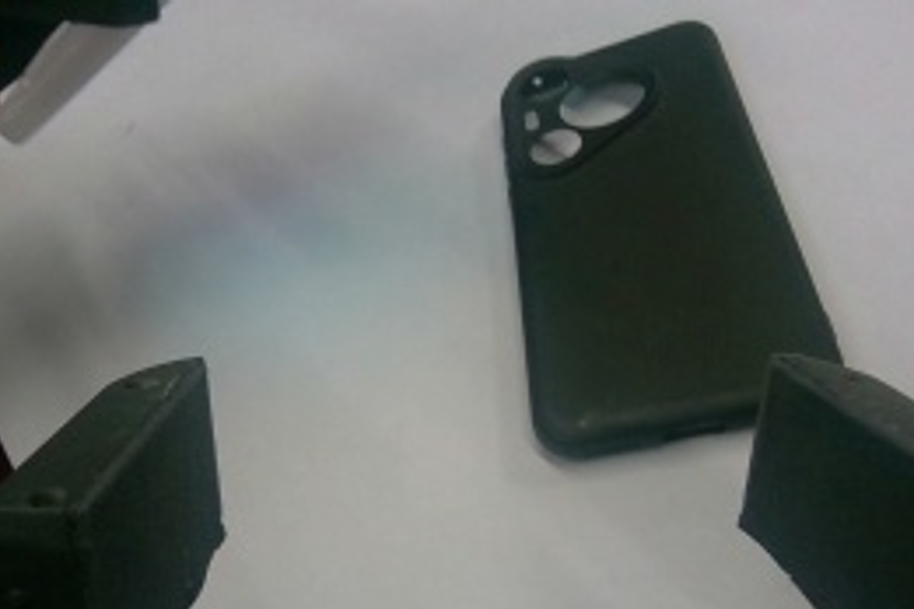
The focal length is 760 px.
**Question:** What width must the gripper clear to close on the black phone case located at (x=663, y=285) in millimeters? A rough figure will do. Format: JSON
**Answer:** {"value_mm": 75}

